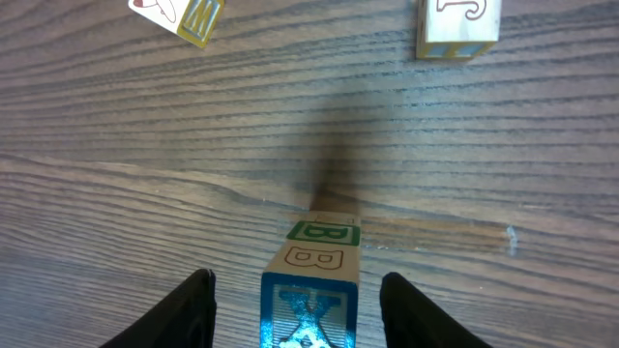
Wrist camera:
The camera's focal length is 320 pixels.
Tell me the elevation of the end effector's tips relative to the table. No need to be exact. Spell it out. Nine centimetres
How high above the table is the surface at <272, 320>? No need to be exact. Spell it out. Nine centimetres
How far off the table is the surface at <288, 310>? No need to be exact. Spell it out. Nine centimetres
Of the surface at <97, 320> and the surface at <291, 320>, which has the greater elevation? The surface at <291, 320>
